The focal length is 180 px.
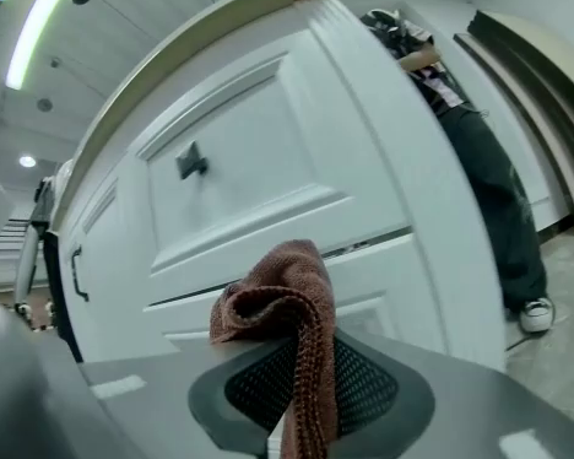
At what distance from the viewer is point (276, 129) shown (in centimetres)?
14.9

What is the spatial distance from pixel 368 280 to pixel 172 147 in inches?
9.72

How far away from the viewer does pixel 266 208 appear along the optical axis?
0.146 meters

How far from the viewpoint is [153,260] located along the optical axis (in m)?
0.196

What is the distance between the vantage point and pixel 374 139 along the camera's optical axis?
0.116 meters

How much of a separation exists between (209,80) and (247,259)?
205 mm

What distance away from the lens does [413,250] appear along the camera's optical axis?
0.101 m

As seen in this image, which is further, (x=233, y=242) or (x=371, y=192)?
(x=233, y=242)

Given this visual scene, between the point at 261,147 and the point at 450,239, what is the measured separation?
16.1 centimetres

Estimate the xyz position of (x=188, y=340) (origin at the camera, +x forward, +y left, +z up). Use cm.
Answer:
(16.5, 10.5, -11.0)

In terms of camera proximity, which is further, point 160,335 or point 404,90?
point 160,335

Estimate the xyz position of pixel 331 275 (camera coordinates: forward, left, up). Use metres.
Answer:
(0.119, -0.030, -0.031)

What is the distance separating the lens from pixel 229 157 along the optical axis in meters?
0.166

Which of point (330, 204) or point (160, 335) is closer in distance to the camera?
point (330, 204)

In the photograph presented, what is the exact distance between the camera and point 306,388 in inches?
3.20

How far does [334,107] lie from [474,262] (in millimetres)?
155

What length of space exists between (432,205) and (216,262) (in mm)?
173

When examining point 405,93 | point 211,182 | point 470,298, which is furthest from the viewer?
point 211,182

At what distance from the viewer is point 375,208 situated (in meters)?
0.113

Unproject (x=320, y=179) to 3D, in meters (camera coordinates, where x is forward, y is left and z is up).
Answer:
(0.130, -0.024, 0.036)

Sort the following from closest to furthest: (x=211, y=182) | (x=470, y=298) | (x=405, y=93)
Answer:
(x=470, y=298), (x=405, y=93), (x=211, y=182)

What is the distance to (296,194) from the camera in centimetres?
13.7

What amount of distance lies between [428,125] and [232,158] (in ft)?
0.537
